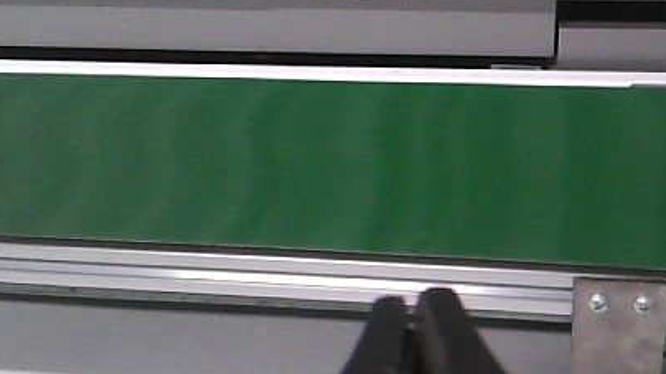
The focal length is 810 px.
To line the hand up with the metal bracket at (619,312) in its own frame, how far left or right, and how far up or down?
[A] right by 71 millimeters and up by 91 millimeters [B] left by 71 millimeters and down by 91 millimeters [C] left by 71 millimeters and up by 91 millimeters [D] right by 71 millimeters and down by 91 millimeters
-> [D]
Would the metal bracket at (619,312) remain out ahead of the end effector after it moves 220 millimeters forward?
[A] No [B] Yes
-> [A]
